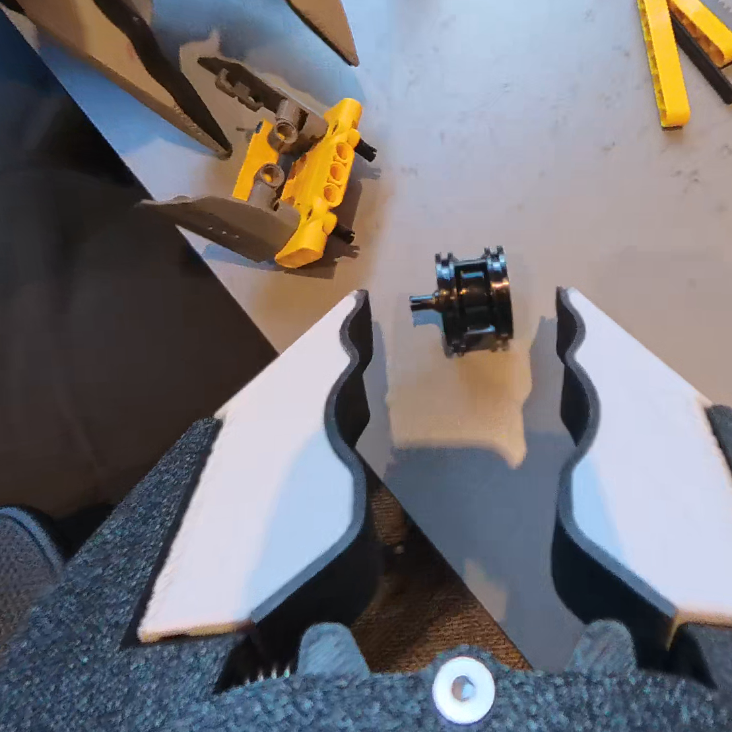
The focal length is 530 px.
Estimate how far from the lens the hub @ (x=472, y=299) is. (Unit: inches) Approximately 5.9in.
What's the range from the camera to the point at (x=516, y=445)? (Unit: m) 0.160m, roughly.
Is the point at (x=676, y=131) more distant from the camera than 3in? yes
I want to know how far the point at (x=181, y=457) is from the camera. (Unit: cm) Roughly 9.1cm from the viewpoint.
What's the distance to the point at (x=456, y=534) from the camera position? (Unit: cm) Its depth is about 15.8cm.
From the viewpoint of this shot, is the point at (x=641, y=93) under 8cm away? no
